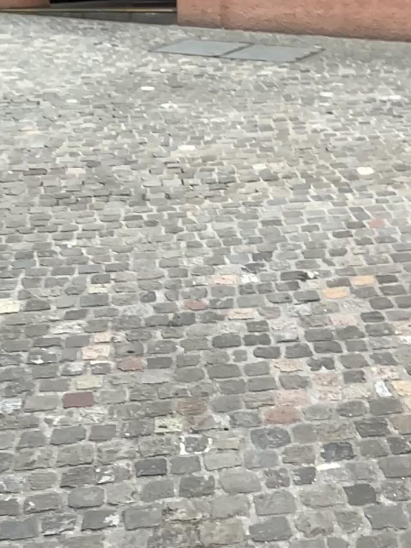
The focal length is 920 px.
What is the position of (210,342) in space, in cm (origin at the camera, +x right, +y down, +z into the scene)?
(2, 24, 323)

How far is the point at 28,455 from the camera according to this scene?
2634 mm

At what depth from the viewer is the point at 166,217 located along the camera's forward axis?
4434 mm

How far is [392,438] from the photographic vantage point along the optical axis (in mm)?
2592

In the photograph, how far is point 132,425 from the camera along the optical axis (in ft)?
9.04

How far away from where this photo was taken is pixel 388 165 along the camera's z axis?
16.4ft

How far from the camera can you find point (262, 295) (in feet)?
11.7

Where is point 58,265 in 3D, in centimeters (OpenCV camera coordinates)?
(-62, -4, 397)

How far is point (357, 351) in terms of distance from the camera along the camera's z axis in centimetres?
310

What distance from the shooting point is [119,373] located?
306 cm

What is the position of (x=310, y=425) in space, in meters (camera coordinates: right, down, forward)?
(0.31, 0.45, 2.69)

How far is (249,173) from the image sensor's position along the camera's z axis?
4.99 m
